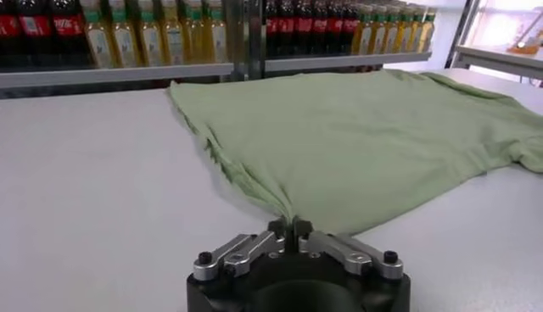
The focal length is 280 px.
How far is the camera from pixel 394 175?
0.291 m

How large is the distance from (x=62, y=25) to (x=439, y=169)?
788 mm

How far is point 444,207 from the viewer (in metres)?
0.261

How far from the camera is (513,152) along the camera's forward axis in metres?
0.326

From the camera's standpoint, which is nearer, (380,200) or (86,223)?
(86,223)

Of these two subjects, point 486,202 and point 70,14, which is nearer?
point 486,202

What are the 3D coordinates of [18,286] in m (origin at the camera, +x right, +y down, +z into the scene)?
(-0.157, 0.078, 0.170)

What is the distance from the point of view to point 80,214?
0.749ft

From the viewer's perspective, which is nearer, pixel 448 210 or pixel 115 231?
pixel 115 231

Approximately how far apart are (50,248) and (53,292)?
0.039 meters

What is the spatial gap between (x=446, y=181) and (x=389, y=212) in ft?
0.274

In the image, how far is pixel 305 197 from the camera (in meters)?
0.267

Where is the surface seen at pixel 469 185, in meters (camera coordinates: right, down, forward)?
(0.208, 0.028, 0.293)

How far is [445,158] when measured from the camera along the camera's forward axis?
1.044ft

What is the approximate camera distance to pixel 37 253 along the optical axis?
0.627ft

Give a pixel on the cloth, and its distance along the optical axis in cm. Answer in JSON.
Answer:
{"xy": [356, 136], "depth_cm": 34.5}

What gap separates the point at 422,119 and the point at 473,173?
12.6 cm

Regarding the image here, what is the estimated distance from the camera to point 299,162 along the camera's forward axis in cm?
29.6
